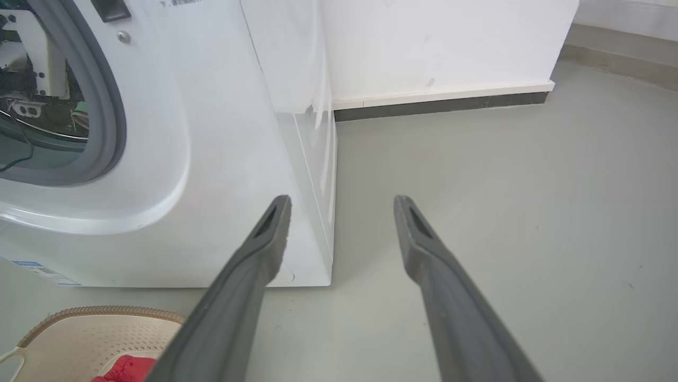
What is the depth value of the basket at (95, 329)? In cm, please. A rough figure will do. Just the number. 39
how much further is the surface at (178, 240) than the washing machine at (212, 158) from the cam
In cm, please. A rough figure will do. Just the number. 12
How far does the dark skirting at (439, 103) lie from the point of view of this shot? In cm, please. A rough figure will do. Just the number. 83
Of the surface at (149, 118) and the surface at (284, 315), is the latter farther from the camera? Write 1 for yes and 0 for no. 1
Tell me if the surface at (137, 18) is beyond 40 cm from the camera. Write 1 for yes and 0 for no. 0
